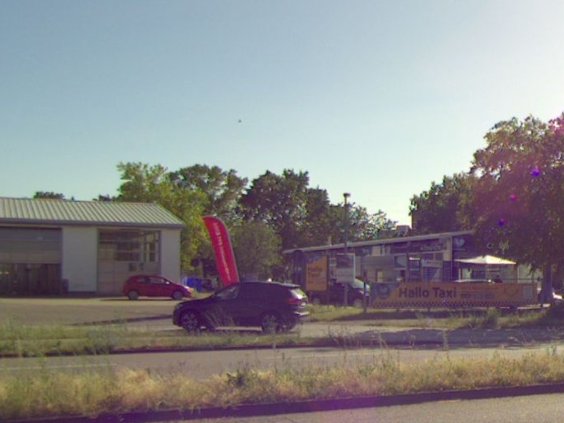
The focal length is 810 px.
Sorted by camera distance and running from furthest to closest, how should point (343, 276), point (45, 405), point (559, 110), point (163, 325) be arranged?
1. point (343, 276)
2. point (559, 110)
3. point (163, 325)
4. point (45, 405)

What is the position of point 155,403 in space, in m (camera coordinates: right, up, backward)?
(-1.22, -1.85, -8.50)

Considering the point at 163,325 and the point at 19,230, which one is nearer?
the point at 163,325

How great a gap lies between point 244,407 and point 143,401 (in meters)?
1.00

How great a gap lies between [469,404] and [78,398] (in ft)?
13.0

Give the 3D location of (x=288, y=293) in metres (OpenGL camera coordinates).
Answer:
(0.27, -2.51, -26.36)

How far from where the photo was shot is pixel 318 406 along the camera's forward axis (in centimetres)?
881

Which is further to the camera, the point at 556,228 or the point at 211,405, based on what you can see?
the point at 556,228

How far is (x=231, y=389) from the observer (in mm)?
8980

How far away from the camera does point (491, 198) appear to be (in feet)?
107

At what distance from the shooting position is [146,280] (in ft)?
169

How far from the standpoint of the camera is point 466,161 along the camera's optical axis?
31555mm

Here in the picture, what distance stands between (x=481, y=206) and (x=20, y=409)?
2587cm

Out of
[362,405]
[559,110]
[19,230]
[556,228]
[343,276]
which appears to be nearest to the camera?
[362,405]

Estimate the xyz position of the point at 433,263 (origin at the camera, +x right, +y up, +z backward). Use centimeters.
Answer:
(810, -259, -4322)

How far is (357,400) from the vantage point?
906 cm

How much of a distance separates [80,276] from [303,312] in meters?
32.8

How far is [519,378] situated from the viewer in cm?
986

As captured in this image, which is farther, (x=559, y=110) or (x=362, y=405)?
(x=559, y=110)

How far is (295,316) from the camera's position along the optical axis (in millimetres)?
22662

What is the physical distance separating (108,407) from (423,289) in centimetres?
2732

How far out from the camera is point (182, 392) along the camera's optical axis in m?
8.77

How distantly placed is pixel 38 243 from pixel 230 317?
36.5m
